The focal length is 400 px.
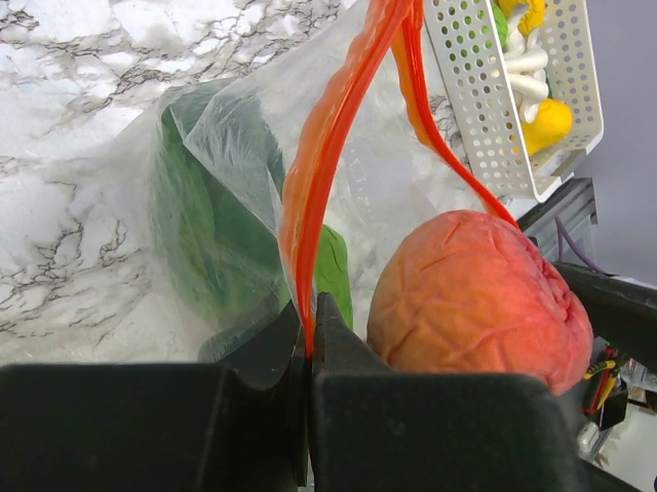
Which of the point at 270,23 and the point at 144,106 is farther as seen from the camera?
the point at 270,23

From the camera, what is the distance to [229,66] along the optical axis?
0.329 m

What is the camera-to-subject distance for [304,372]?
83 mm

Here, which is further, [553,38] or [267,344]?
[553,38]

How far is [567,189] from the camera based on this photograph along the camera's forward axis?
0.698 meters

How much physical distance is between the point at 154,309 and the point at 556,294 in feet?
0.931

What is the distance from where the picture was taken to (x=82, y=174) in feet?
0.904

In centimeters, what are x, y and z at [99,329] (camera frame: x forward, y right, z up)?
(29.0, -16.9, -5.7)

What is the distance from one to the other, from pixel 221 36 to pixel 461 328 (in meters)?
0.320

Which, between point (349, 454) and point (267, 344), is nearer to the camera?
point (349, 454)

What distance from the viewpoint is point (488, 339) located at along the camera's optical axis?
9.7 cm

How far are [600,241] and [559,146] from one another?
0.983 ft

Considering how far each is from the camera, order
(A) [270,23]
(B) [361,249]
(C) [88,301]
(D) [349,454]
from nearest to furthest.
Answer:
(D) [349,454] < (C) [88,301] < (A) [270,23] < (B) [361,249]

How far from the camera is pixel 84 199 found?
0.278m

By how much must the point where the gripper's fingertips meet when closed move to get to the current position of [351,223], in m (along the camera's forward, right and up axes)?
(0.270, 0.027, 0.047)

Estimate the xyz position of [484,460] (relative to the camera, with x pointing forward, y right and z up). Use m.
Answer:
(0.030, 0.011, -0.016)

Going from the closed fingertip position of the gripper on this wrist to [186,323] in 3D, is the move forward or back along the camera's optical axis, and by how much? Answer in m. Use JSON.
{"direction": "forward", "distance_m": 0.177}

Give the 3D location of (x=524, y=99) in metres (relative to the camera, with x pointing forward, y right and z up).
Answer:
(0.466, 0.225, 0.177)

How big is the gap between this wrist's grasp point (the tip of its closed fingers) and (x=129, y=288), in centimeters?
20.9

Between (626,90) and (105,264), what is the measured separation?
755mm

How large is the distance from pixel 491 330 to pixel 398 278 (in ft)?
0.097

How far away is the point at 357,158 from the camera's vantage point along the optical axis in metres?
0.417

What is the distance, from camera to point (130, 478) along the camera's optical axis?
2.9 cm

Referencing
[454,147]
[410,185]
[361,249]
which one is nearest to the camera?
[361,249]

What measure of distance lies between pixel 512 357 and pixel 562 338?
0.052ft

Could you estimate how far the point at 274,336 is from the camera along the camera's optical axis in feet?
0.317

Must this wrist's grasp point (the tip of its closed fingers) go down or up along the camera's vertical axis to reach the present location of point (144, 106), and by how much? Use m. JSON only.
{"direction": "up", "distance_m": 0.126}
